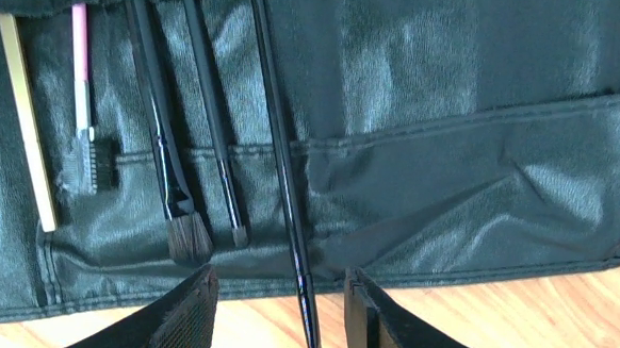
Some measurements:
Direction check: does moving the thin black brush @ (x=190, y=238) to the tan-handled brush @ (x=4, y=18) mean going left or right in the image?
left

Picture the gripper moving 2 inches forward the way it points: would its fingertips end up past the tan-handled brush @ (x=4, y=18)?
No

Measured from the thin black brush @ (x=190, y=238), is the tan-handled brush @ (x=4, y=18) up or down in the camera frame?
up

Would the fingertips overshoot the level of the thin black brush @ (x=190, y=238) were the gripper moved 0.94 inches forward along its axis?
No

